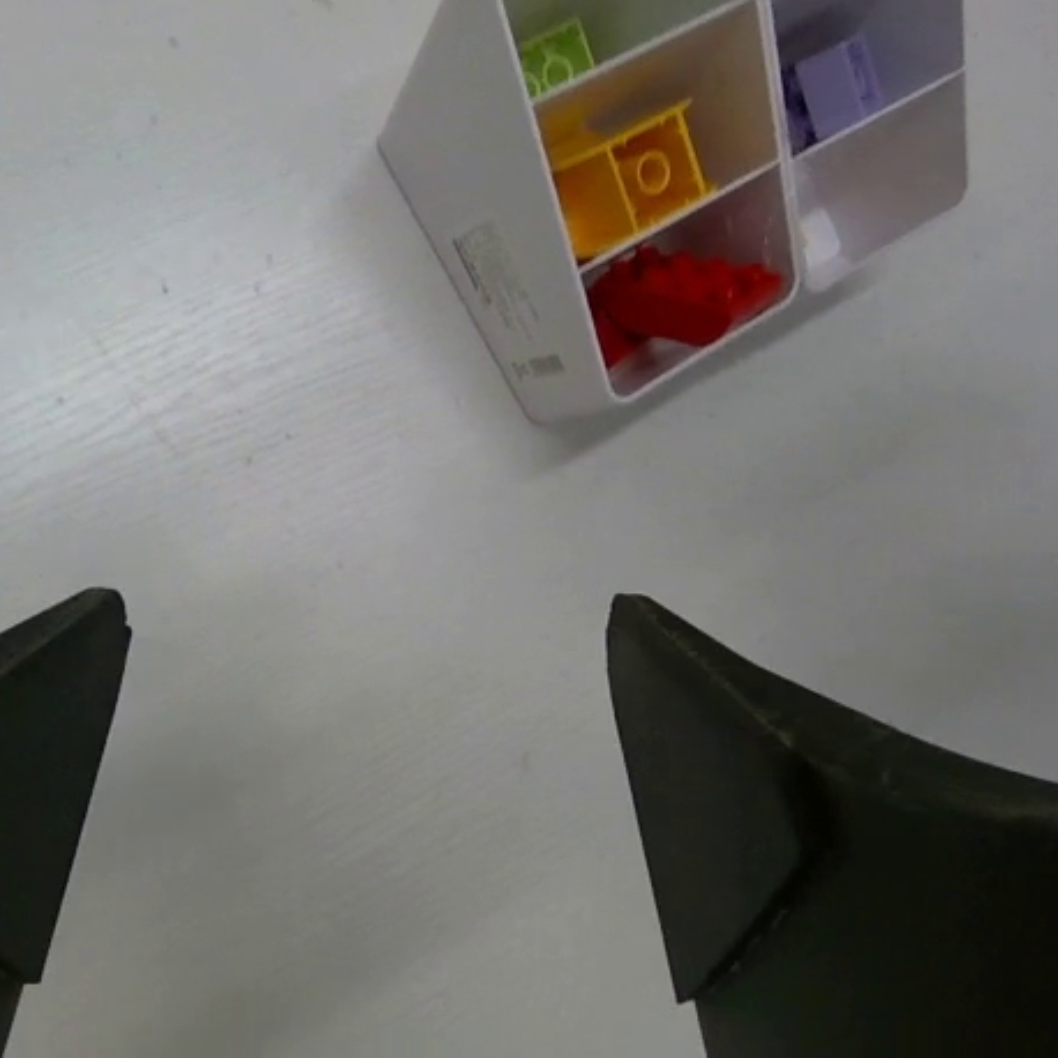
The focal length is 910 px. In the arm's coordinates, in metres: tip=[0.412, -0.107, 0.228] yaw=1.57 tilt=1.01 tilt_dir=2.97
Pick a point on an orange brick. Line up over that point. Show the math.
Orange brick: at (629, 169)
Spot straight below the gripper: (241, 611)
Gap right in the picture ≈ 0.115 m
Gap up in the picture ≈ 0.146 m
Picture right, in the arm's axes = (cos(yaw), sin(yaw)) = (cos(1.57), sin(1.57)) = (0.001, 1.000)
Picture up, in the arm's axes = (-sin(yaw), cos(yaw)) = (-1.000, 0.001)
Move = gap right · picture right + gap up · picture up = 0.115 · (0.001, 1.000) + 0.146 · (-1.000, 0.001) = (-0.146, 0.115) m
New position = tip + move = (0.412, -0.107) + (-0.146, 0.115) = (0.266, 0.008) m
Length of the move = √((-0.146)² + 0.115²) = 0.186 m
Lined up before moving (within 0.02 m)? 0.186 ≥ 0.02, so no
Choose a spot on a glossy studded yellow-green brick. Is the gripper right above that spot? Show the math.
Glossy studded yellow-green brick: at (553, 61)
Spot straight below the gripper: (241, 611)
Gap right in the picture ≈ 0.108 m
Gap up in the picture ≈ 0.210 m
Picture right, in the arm's axes = (cos(yaw), sin(yaw)) = (cos(1.57), sin(1.57)) = (0.001, 1.000)
Picture up, in the arm's axes = (-sin(yaw), cos(yaw)) = (-1.000, 0.001)
Move = gap right · picture right + gap up · picture up = 0.108 · (0.001, 1.000) + 0.210 · (-1.000, 0.001) = (-0.210, 0.108) m
New position = tip + move = (0.412, -0.107) + (-0.210, 0.108) = (0.202, 0.001) m
Length of the move = √((-0.210)² + 0.108²) = 0.236 m
Lined up (within 0.02 m)? 0.236 ≥ 0.02, so no
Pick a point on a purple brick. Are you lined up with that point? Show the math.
Purple brick: at (830, 75)
Spot straight below the gripper: (241, 611)
Gap right in the picture ≈ 0.219 m
Gap up in the picture ≈ 0.211 m
Picture right, in the arm's axes = (cos(yaw), sin(yaw)) = (cos(1.57), sin(1.57)) = (0.001, 1.000)
Picture up, in the arm's axes = (-sin(yaw), cos(yaw)) = (-1.000, 0.001)
Move = gap right · picture right + gap up · picture up = 0.219 · (0.001, 1.000) + 0.211 · (-1.000, 0.001) = (-0.211, 0.219) m
New position = tip + move = (0.412, -0.107) + (-0.211, 0.219) = (0.201, 0.112) m
Length of the move = √((-0.211)² + 0.219²) = 0.304 m
Lined up (within 0.02 m)? 0.304 ≥ 0.02, so no
